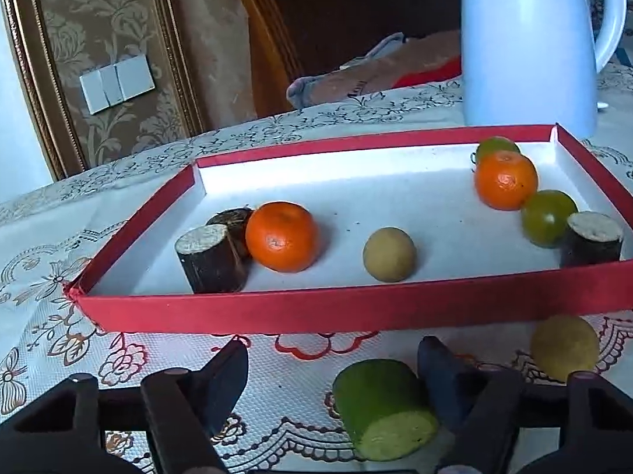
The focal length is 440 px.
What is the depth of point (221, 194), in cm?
37.6
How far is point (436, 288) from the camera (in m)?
0.181
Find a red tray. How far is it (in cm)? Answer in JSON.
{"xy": [371, 308], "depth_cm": 19.3}
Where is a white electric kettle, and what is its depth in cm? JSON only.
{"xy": [532, 20], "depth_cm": 33.3}
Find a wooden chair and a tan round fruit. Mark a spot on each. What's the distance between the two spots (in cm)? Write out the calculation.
Wooden chair: pixel (337, 25), depth ≈ 131.6 cm
Tan round fruit: pixel (389, 254), depth ≈ 22.2 cm
Offset across the image ≈ 72.7 cm
Depth offset = 131.6 - 22.2 = 109.4 cm
Distance = √(offset across the image² + depth offset²) = √(72.7² + 109.4²) = 131.4 cm
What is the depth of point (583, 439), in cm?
6.3
